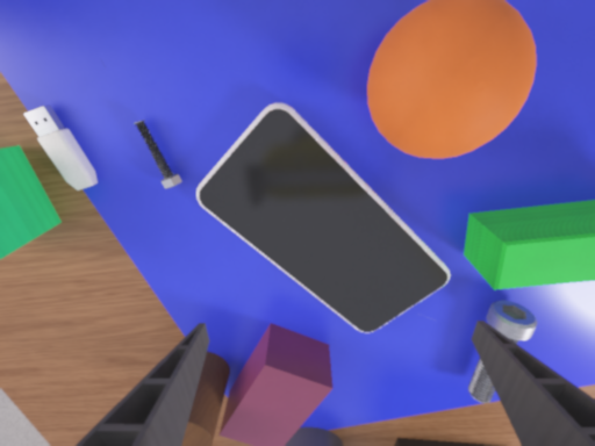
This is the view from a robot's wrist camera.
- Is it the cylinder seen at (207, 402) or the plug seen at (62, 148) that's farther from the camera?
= cylinder
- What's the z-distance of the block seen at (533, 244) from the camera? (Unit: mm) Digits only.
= 139
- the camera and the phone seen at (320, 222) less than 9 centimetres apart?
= no
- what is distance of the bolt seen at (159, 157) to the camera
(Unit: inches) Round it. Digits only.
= 6
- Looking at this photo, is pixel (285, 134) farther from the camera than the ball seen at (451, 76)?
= yes
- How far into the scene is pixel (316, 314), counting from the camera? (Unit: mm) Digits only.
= 207
